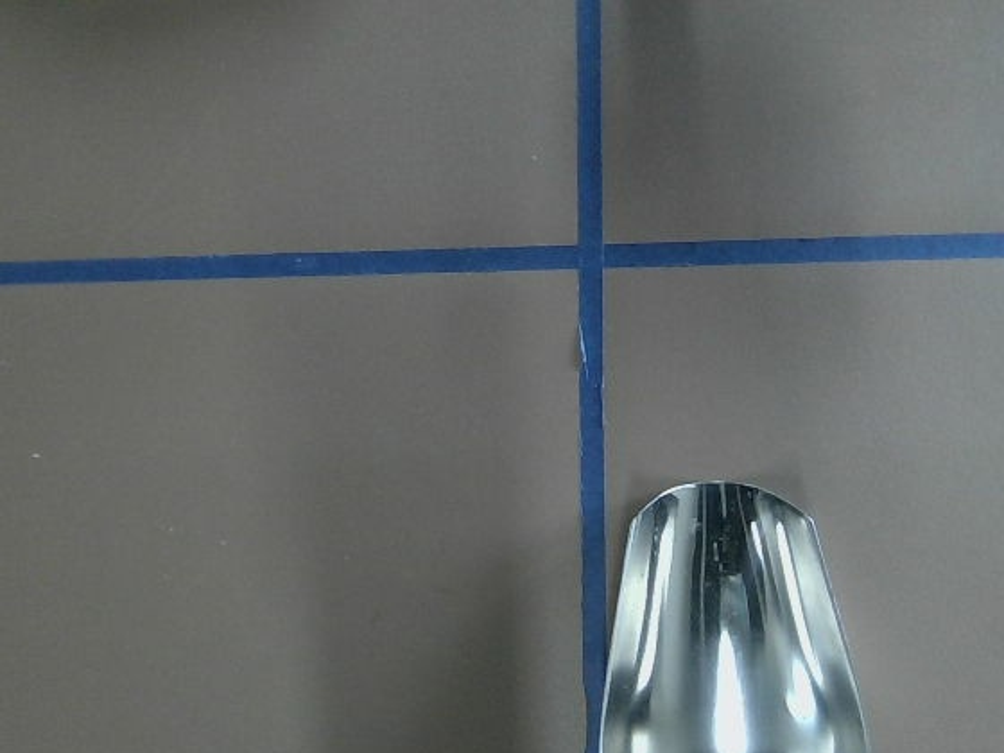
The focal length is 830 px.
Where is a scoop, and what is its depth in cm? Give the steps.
Pixel: (735, 709)
Edge pixels: (606, 671), (852, 671)
Size in pixels = 852 - 606 = 246 px
Physical size ≈ 9.5 cm
Depth = focal length · physical size / size in pixels = 830 · 9.5 / 246 = 32.1 cm
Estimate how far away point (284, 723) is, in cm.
35.3
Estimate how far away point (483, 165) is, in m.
0.345
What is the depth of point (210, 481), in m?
0.354
